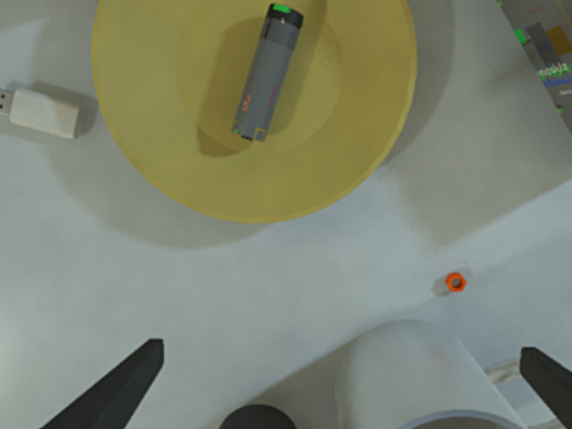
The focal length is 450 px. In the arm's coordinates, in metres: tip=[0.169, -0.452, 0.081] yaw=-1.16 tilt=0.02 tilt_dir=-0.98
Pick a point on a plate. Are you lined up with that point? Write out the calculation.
Plate: at (202, 55)
Where the gripper would land: (321, 245)
Gap right in the image ≈ -0.065 m
Gap up in the image ≈ 0.102 m
Image right, in the arm's axes = (cos(yaw), sin(yaw)) = (cos(-1.16), sin(-1.16)) = (0.399, -0.917)
Image up, in the arm's axes = (-sin(yaw), cos(yaw)) = (0.917, 0.399)
Move = gap right × image right + gap up × image up = -0.065 × (0.399, -0.917) + 0.102 × (0.917, 0.399) = (0.068, 0.100) m
New position = tip + move = (0.169, -0.452) + (0.068, 0.100) = (0.237, -0.352) m
Length of the move = √(0.068² + 0.100²) = 0.121 m
Lined up (within 0.02 m)? 0.121 ≥ 0.02, so no
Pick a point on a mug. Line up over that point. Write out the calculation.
Mug: at (425, 387)
Where the gripper would land: (321, 245)
Gap right in the image ≈ 0.041 m
Gap up in the image ≈ -0.043 m
Image right, in the arm's axes = (cos(yaw), sin(yaw)) = (cos(-1.16), sin(-1.16)) = (0.399, -0.917)
Image up, in the arm's axes = (-sin(yaw), cos(yaw)) = (0.917, 0.399)
Move = gap right × image right + gap up × image up = 0.041 × (0.399, -0.917) + (-0.043) × (0.917, 0.399) = (-0.023, -0.055) m
New position = tip + move = (0.169, -0.452) + (-0.023, -0.055) = (0.146, -0.507) m
Length of the move = √((-0.023)² + (-0.055)²) = 0.060 m
Already lined up (within 0.02 m)? 0.060 ≥ 0.02, so no
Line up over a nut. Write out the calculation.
Nut: at (459, 286)
Where the gripper would land: (321, 245)
Gap right in the image ≈ 0.078 m
Gap up in the image ≈ -0.021 m
Image right, in the arm's axes = (cos(yaw), sin(yaw)) = (cos(-1.16), sin(-1.16)) = (0.399, -0.917)
Image up, in the arm's axes = (-sin(yaw), cos(yaw)) = (0.917, 0.399)
Move = gap right × image right + gap up × image up = 0.078 × (0.399, -0.917) + (-0.021) × (0.917, 0.399) = (0.012, -0.080) m
New position = tip + move = (0.169, -0.452) + (0.012, -0.080) = (0.181, -0.532) m
Length of the move = √(0.012² + (-0.080)²) = 0.081 m
Already lined up (within 0.02 m)? 0.081 ≥ 0.02, so no
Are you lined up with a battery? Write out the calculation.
Battery: at (267, 72)
Where the gripper would land: (321, 245)
Gap right in the image ≈ -0.029 m
Gap up in the image ≈ 0.091 m
Image right, in the arm's axes = (cos(yaw), sin(yaw)) = (cos(-1.16), sin(-1.16)) = (0.399, -0.917)
Image up, in the arm's axes = (-sin(yaw), cos(yaw)) = (0.917, 0.399)
Move = gap right × image right + gap up × image up = -0.029 × (0.399, -0.917) + 0.091 × (0.917, 0.399) = (0.072, 0.063) m
New position = tip + move = (0.169, -0.452) + (0.072, 0.063) = (0.241, -0.389) m
Length of the move = √(0.072² + 0.063²) = 0.096 m
Lined up (within 0.02 m)? 0.096 ≥ 0.02, so no
